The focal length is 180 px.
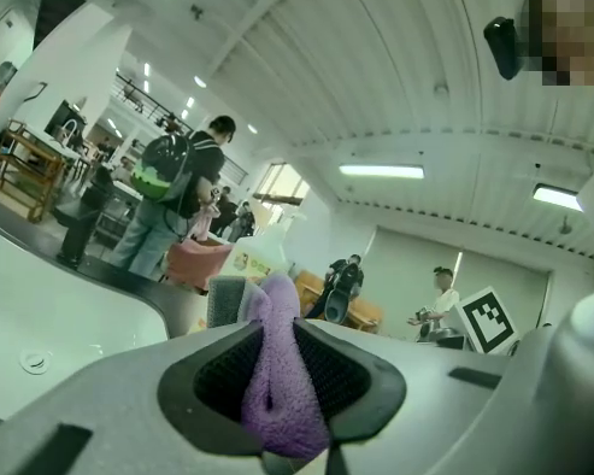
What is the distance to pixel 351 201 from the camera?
182.60 inches

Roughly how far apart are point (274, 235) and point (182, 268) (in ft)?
5.66

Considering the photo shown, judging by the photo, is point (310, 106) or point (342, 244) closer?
point (310, 106)

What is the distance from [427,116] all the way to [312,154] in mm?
1865

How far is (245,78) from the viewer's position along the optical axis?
2110 mm

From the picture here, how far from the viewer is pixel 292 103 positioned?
2.33m

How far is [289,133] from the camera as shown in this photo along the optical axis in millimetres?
3069

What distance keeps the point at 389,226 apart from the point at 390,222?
3.39 inches

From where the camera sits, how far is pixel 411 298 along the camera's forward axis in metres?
3.28

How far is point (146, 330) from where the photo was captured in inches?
9.67

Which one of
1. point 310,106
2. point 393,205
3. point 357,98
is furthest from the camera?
point 393,205

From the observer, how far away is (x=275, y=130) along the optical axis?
3.03 meters

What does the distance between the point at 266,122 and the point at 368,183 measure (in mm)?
2265

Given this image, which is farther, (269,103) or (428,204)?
(428,204)

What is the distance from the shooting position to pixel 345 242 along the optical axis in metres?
4.50

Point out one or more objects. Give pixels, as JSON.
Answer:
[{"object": "cloth", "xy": [284, 386]}]

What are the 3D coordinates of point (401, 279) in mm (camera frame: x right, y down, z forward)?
(2165, 857, 3530)

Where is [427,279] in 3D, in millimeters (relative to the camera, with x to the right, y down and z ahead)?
(2565, 821, 3226)
